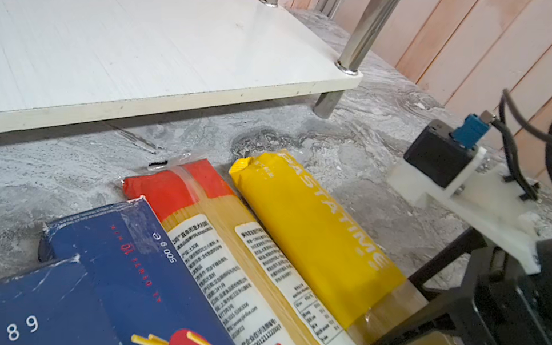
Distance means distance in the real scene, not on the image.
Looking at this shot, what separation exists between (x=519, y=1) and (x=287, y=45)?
1.554 feet

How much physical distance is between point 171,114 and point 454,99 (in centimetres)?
61.3

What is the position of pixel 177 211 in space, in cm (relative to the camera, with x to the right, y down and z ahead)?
(-7.3, 2.6, 26.9)

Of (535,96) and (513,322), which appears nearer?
(513,322)

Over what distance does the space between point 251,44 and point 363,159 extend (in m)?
0.187

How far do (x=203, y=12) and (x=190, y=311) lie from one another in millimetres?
337

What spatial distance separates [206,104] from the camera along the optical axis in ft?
1.084

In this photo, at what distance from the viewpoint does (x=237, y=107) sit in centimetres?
44.8

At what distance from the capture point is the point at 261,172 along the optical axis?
0.341 m

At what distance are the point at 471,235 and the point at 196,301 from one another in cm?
21.9

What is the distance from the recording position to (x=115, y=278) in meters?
0.203

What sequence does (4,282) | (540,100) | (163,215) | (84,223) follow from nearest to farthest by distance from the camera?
(4,282)
(84,223)
(163,215)
(540,100)

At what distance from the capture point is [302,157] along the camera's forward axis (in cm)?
43.6

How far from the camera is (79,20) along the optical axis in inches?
12.30

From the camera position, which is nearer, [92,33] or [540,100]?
[92,33]

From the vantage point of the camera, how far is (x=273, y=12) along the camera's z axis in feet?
1.744

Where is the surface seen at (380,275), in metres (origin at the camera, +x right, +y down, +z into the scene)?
(0.076, 0.073, 0.318)

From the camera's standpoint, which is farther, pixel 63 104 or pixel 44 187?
pixel 44 187

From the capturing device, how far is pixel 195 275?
247 millimetres

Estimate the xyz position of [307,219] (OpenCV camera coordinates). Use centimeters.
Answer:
(2.1, 3.6, 32.5)

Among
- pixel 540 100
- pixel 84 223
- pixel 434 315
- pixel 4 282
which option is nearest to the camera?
pixel 4 282

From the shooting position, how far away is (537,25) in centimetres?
70.8

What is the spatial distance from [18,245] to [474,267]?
0.937ft
